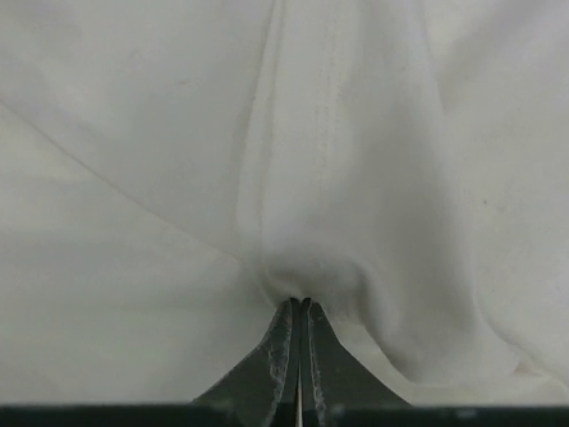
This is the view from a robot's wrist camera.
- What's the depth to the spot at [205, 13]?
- The spot at [205, 13] sits about 15.9 centimeters away.
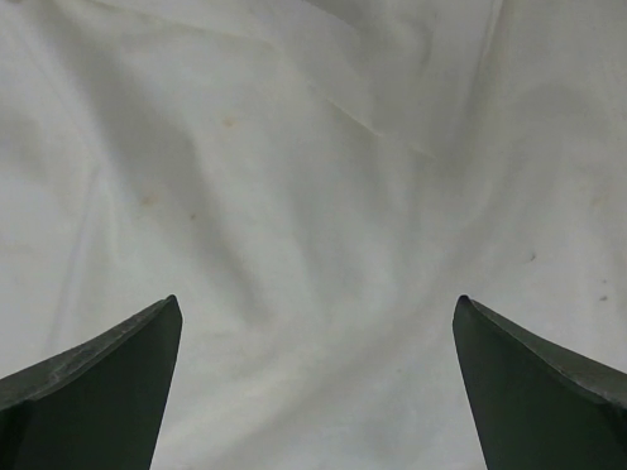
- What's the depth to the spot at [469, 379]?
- The spot at [469, 379] sits about 13.5 centimeters away.
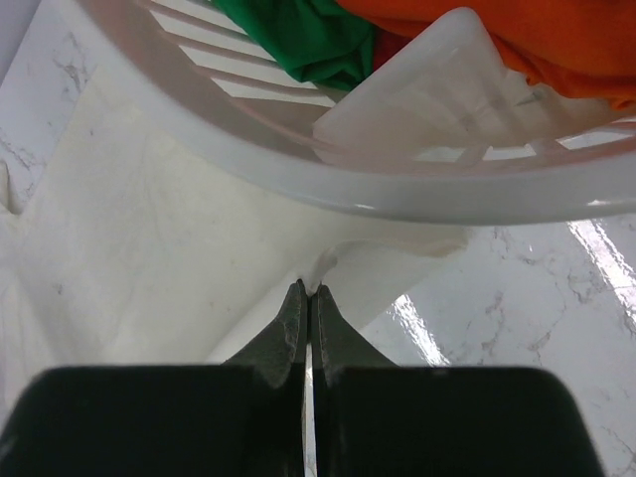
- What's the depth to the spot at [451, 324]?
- The spot at [451, 324] sits about 25.7 centimeters away.
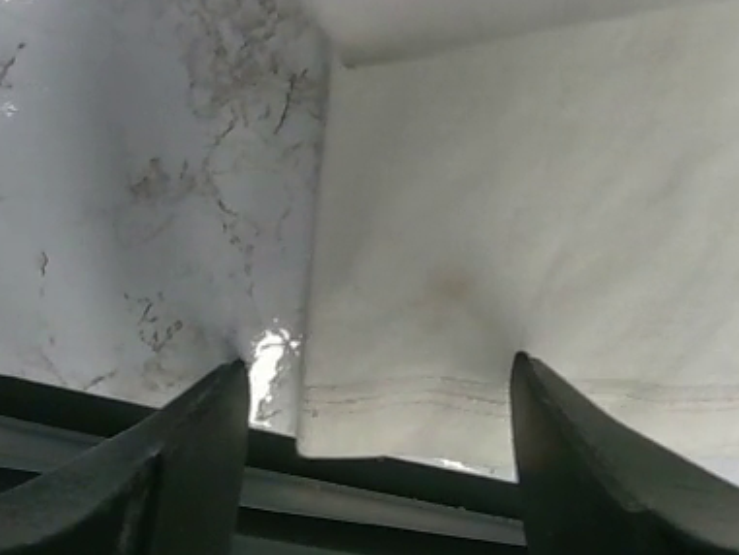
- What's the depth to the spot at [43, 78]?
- The spot at [43, 78] sits about 11.3 centimeters away.
